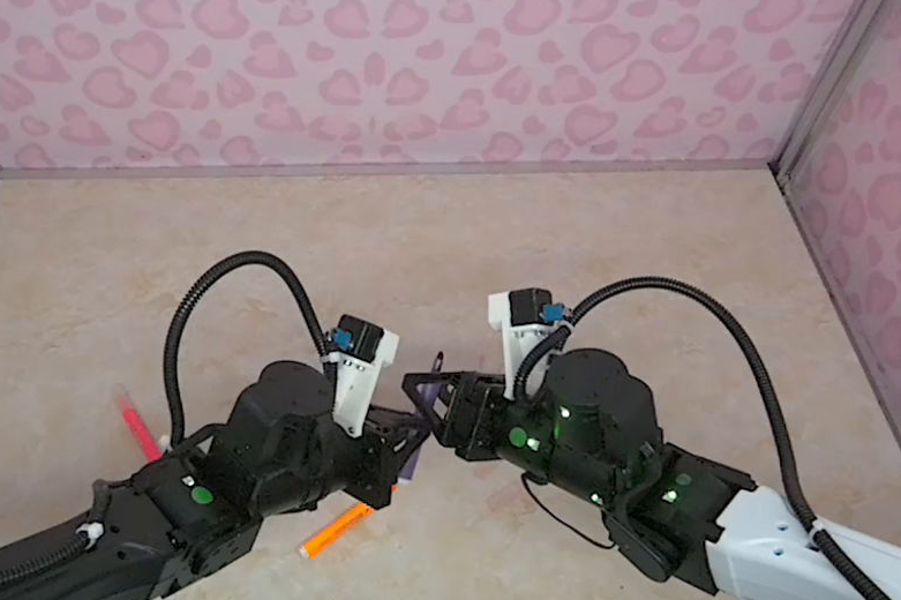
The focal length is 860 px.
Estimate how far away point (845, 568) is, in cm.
50.8
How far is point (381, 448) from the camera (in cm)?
67.9
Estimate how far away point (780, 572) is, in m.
0.54
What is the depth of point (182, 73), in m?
1.14
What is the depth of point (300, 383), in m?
0.62
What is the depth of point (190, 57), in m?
1.12
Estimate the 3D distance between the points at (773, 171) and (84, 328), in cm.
98.3
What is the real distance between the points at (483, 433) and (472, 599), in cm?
25.7
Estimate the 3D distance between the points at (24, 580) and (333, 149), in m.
0.84
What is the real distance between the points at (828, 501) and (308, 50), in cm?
79.4
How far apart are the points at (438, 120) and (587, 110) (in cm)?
20.5
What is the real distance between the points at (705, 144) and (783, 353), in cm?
34.3
